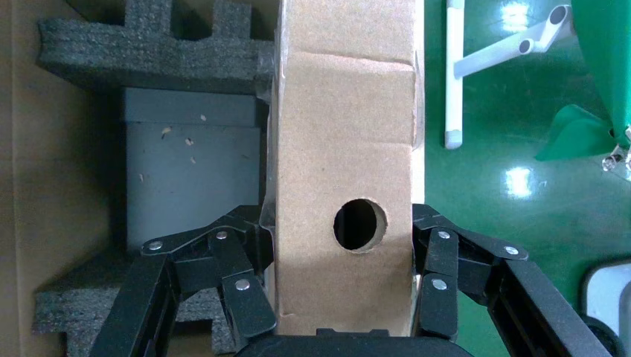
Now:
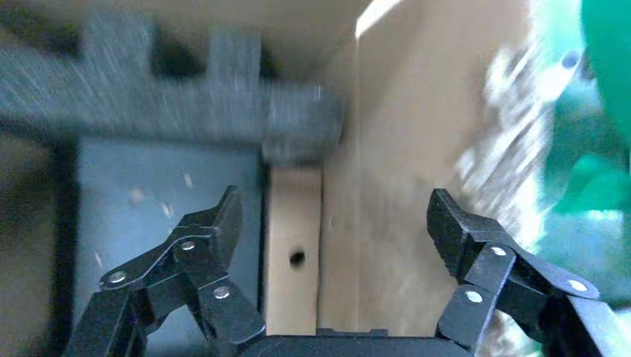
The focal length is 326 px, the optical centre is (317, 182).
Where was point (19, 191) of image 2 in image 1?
[85, 128]
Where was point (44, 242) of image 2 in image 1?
[103, 169]
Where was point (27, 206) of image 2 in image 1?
[90, 140]
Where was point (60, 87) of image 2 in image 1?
[110, 47]
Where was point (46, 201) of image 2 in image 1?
[102, 138]
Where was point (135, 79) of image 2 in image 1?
[161, 40]
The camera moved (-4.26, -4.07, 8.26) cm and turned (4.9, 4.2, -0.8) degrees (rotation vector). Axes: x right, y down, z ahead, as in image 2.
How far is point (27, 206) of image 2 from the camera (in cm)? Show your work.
Match in image 1: (90, 140)
Lens distortion: small
Corrected for the turn = (90, 140) rotated by (-4.9, -4.2, 0.8) degrees = (55, 163)
Shift in y = 163 - 206 = -43 px
Pixels from centre = 163 - 182 = -19 px
Depth = (focal length * move down - pixels from centre * move ahead) / shift = (326 * (-4.07) - (-19) * 8.26) / (-43) = (-1326.82 - (-156.94)) / (-43) = -1169.88 / (-43) = 27.2 cm
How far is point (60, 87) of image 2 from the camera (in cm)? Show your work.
Match in image 1: (110, 47)
Lens distortion: small
Corrected for the turn = (110, 47) rotated by (-4.9, -4.2, 0.8) degrees = (84, 70)
Shift in x = 84 - 60 = 24 px
Pixels from centre = 84 - 317 = -233 px
Depth = (focal length * move right - pixels from centre * move ahead) / shift = (326 * (-4.26) - (-233) * 8.26) / 24 = (-1388.76 - (-1924.58)) / 24 = 535.82 / 24 = 22.3 cm
